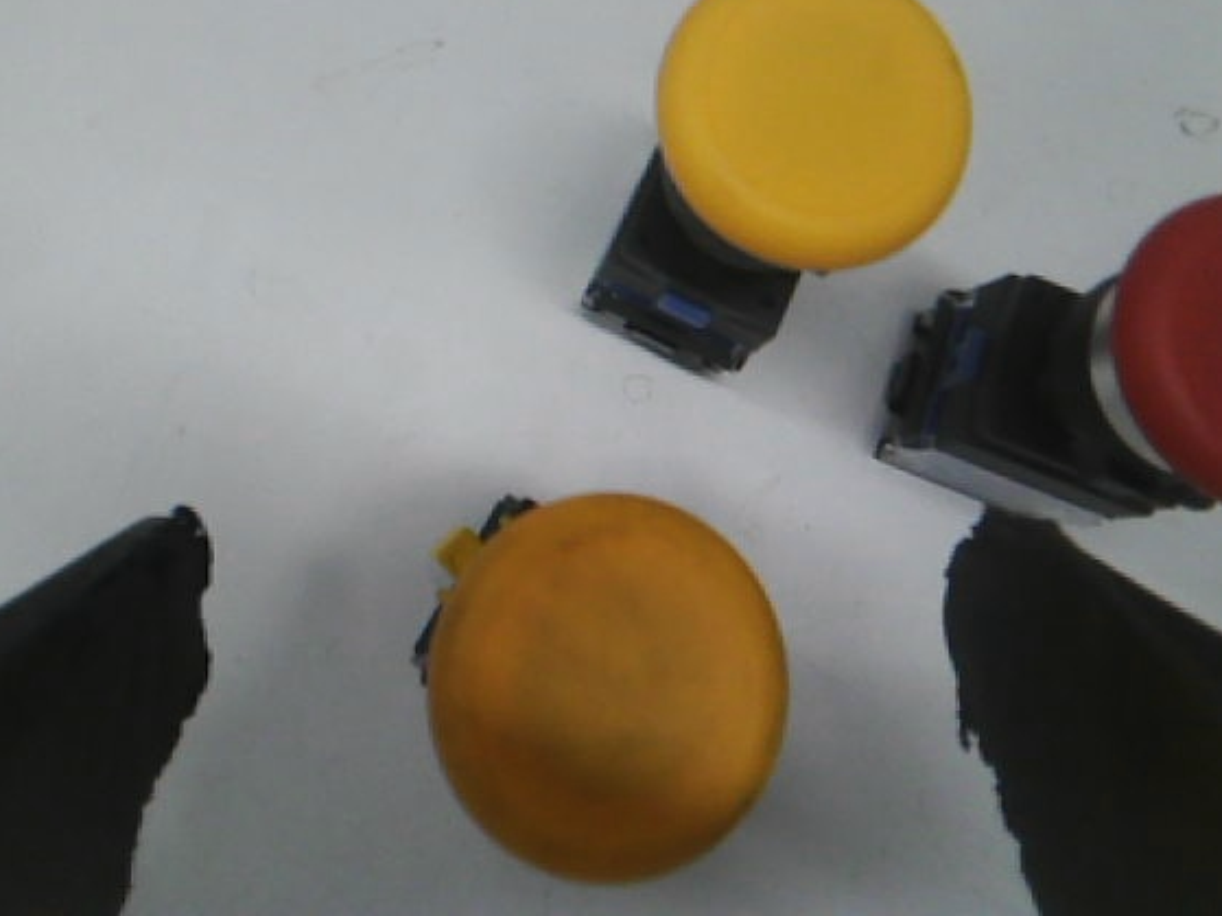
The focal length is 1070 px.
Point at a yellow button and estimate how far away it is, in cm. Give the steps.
Location: (814, 106)
Edge pixels: (659, 113), (969, 113)
Apparent size = 969 − 659 = 310 px
Real size ≈ 3.7 cm
Distance from the camera = focal length × real size / apparent size = 1070 × 3.7 / 310 = 12.8 cm
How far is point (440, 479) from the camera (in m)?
0.19
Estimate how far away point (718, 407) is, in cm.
19.5
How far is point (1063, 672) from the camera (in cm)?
8.7
